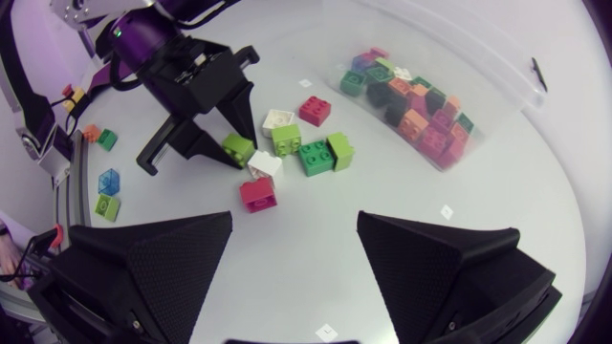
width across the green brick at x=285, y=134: 0.031 meters
